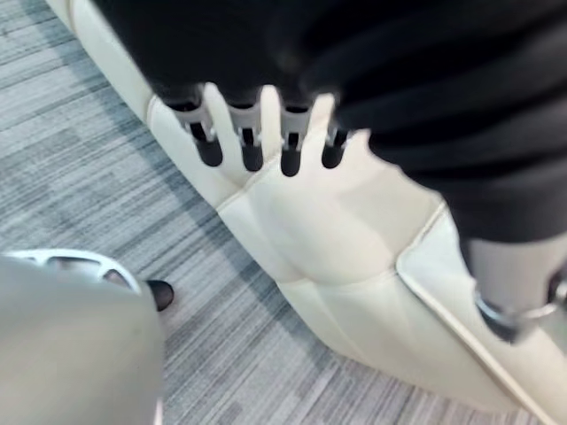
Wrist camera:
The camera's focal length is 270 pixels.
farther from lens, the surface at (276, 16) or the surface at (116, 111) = The surface at (116, 111)
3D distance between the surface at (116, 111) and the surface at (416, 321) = 64.6 cm
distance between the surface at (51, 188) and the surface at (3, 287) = 49.2 cm
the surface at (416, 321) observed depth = 29.9 cm
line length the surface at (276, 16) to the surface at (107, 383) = 15.8 cm
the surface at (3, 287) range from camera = 10.9 cm
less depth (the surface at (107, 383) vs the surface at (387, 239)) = The surface at (107, 383)
